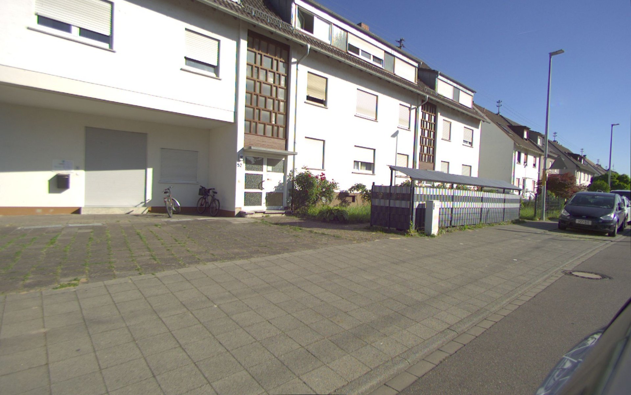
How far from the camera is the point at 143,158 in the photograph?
1240 centimetres

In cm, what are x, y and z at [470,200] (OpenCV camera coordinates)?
(569, 24, 1171)

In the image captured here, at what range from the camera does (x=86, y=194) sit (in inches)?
450

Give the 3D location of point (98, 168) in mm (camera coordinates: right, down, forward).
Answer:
(-7572, -877, 11608)

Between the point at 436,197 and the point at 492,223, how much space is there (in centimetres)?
426

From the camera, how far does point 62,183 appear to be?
35.6 ft

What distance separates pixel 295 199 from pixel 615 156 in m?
37.4

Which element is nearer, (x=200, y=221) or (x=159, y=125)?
(x=200, y=221)

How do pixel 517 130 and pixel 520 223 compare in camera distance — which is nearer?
pixel 520 223

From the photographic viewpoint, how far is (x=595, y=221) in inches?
493

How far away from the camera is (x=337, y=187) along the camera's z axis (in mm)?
13893

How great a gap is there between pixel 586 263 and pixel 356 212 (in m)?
7.00

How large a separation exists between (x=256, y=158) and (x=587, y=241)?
1147 cm

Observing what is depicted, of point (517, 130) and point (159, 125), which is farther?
point (517, 130)

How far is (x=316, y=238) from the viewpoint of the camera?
7822 millimetres

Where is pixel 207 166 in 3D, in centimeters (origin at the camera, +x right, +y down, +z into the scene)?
(-434, -111, 1369)

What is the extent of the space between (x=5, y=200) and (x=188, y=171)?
5.62 meters

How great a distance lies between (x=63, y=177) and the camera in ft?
35.3

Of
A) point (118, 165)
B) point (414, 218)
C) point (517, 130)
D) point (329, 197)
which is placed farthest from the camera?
point (517, 130)

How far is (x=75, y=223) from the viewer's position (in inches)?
350

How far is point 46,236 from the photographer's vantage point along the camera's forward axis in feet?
23.0

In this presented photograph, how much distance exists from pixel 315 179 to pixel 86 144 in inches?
342

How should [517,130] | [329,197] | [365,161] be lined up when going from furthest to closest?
[517,130] > [365,161] > [329,197]
